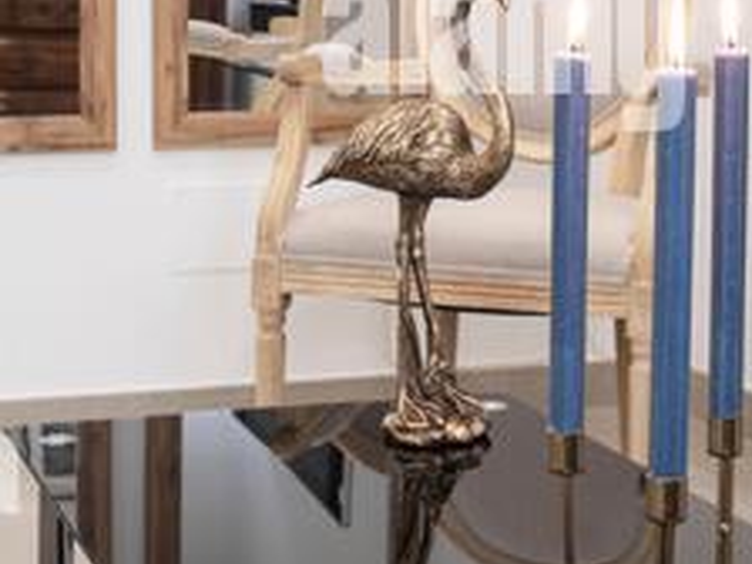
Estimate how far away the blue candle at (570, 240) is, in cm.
106.2
